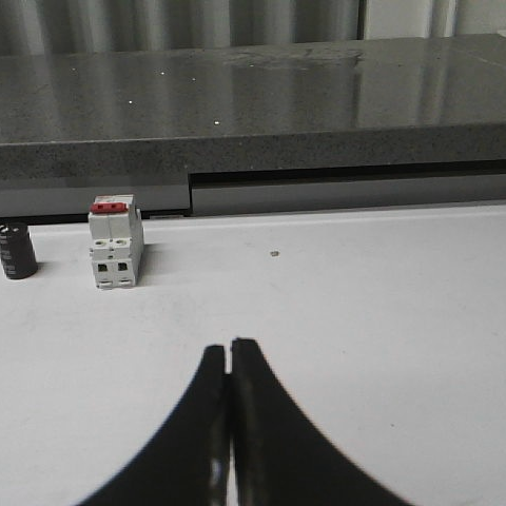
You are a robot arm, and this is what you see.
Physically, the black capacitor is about 0.051 m in length.
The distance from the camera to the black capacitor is 0.466 m.
